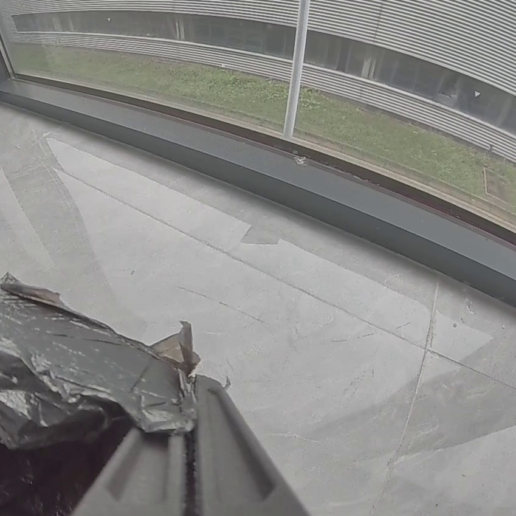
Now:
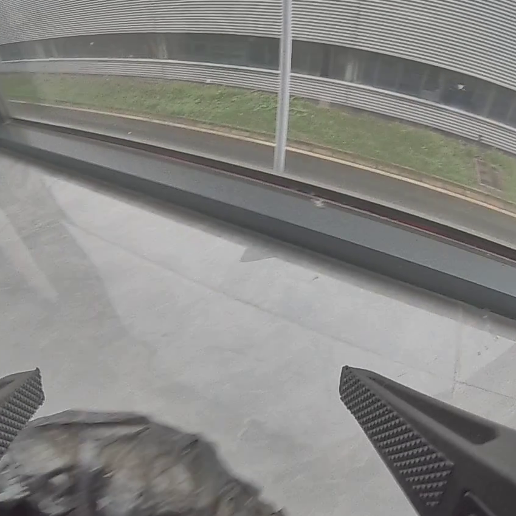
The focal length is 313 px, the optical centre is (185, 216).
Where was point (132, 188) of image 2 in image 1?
[123, 141]
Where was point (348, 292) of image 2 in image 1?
[322, 249]
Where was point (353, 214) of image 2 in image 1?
[334, 174]
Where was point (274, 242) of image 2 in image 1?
[253, 197]
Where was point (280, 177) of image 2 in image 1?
[266, 136]
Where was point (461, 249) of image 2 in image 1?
[444, 219]
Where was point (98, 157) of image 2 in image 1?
[94, 110]
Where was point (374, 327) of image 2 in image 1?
[345, 286]
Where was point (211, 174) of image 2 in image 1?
[199, 129]
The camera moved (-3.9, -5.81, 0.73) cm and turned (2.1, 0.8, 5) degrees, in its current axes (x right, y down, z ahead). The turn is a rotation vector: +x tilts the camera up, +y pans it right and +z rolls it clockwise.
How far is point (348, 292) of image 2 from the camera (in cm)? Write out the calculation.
Match in image 1: (322, 249)
Lens distortion: too large to triangulate
Depth by eye ≈ 37.9 cm
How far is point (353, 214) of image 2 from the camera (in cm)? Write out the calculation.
Match in image 1: (334, 174)
Lens distortion: too large to triangulate
Depth by eye ≈ 41.4 cm
